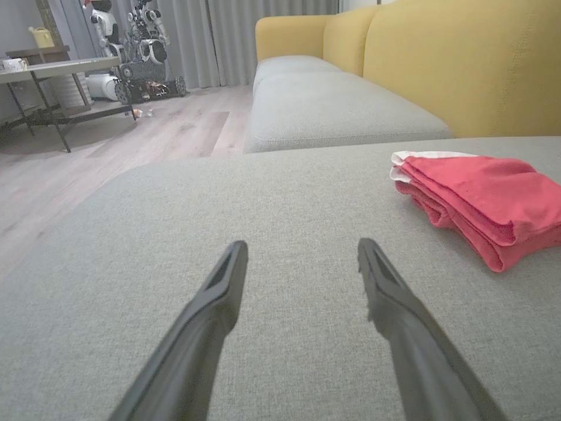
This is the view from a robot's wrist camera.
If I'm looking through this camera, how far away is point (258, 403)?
The depth is 19 cm.

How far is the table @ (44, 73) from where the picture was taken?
I'd estimate 162 cm.

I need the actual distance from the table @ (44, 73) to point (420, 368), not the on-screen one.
I get 219 cm.

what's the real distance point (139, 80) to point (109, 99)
It's about 41 cm.

